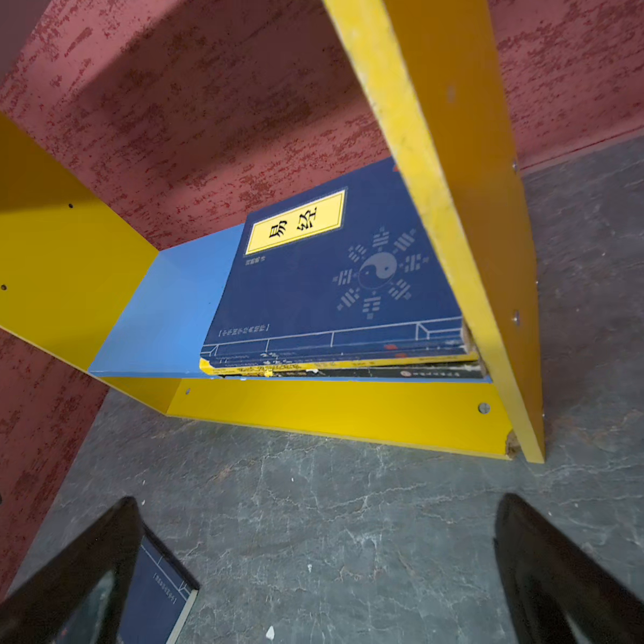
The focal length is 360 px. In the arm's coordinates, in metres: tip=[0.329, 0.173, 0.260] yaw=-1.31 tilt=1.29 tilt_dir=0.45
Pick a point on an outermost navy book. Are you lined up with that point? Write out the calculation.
Outermost navy book: pixel (337, 296)
Going straight down, the gripper lands at: (508, 618)
Offset right in the image ≈ -0.012 m
Offset up in the image ≈ 0.129 m
Image right, in the arm's axes = (cos(yaw), sin(yaw)) = (cos(-1.31), sin(-1.31)) = (0.258, -0.966)
Image up, in the arm's axes = (-sin(yaw), cos(yaw)) = (0.966, 0.258)
Move = offset right × image right + offset up × image up = -0.012 × (0.258, -0.966) + 0.129 × (0.966, 0.258) = (0.122, 0.045) m
Target = tip + move = (0.329, 0.173) + (0.122, 0.045) = (0.451, 0.218) m
Distance to move = √(0.122² + 0.045²) = 0.130 m
Lined up (within 0.02 m)? 0.130 ≥ 0.02, so no
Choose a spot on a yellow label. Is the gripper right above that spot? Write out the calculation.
Yellow label: pixel (316, 218)
Going straight down, the gripper lands at: (508, 618)
Offset right in the image ≈ -0.019 m
Offset up in the image ≈ 0.202 m
Image right, in the arm's axes = (cos(yaw), sin(yaw)) = (cos(-1.31), sin(-1.31)) = (0.258, -0.966)
Image up, in the arm's axes = (-sin(yaw), cos(yaw)) = (0.966, 0.258)
Move = offset right × image right + offset up × image up = -0.019 × (0.258, -0.966) + 0.202 × (0.966, 0.258) = (0.190, 0.070) m
Target = tip + move = (0.329, 0.173) + (0.190, 0.070) = (0.519, 0.243) m
Distance to move = √(0.190² + 0.070²) = 0.202 m
Lined up (within 0.02 m)? 0.202 ≥ 0.02, so no
